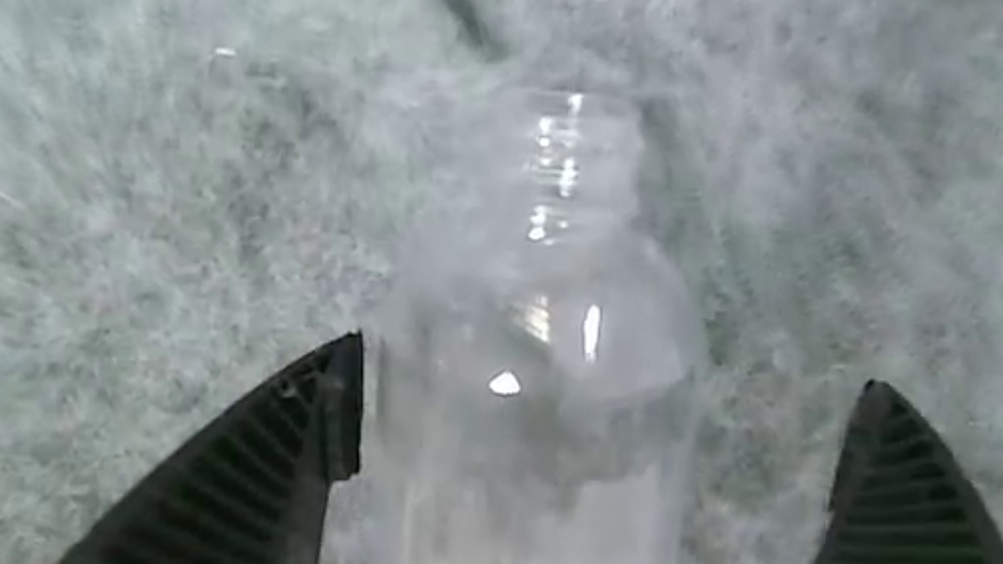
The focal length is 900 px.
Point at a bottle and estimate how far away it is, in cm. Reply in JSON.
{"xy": [537, 343], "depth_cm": 12.8}
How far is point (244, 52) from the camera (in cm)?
12.3
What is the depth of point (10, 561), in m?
0.145
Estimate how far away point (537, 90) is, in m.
0.128
